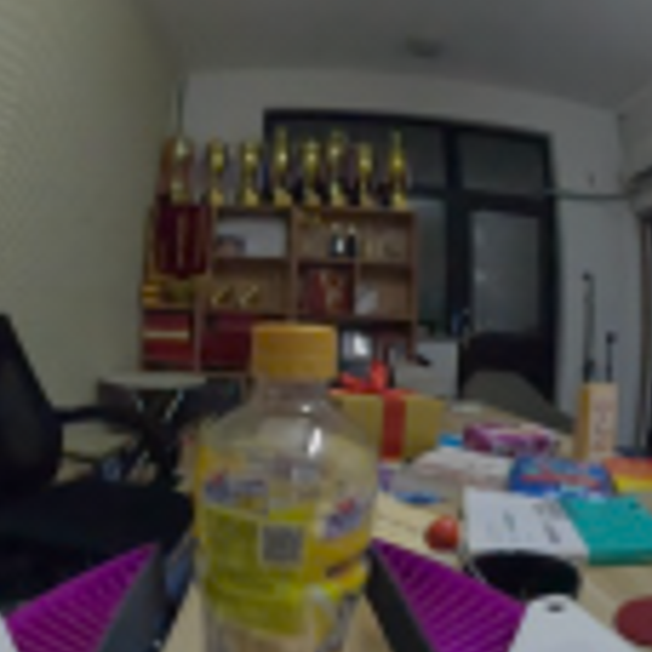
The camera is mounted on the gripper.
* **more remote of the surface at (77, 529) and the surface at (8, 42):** The surface at (8, 42).
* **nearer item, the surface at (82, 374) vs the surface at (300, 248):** The surface at (82, 374).
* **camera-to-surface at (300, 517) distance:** 14 cm.
